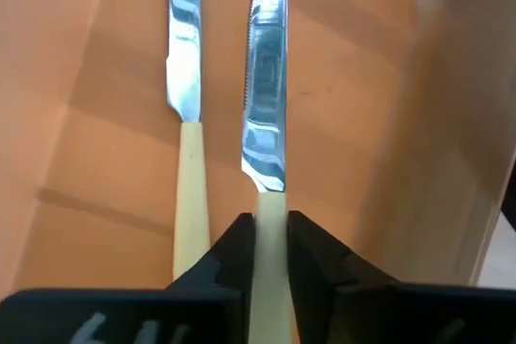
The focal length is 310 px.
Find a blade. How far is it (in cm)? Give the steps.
Pixel: (263, 161)
Endpoints: (244, 95), (285, 96)
Apparent size = √((285 − 244)² + (96 − 95)²) = 41 px
Physical size ≈ 1.5 cm
Distance = focal length × physical size ÷ apparent size = 310 × 1.5 ÷ 41 = 11.3 cm
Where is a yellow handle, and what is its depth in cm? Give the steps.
Pixel: (192, 242)
Endpoints: (176, 200), (206, 201)
Apparent size = √((206 − 176)² + (201 − 200)²) = 30 px
Physical size ≈ 1.5 cm
Distance = focal length × physical size ÷ apparent size = 310 × 1.5 ÷ 30 = 15.5 cm
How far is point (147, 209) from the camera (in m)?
0.153
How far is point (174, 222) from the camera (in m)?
0.157
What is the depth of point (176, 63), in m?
0.151
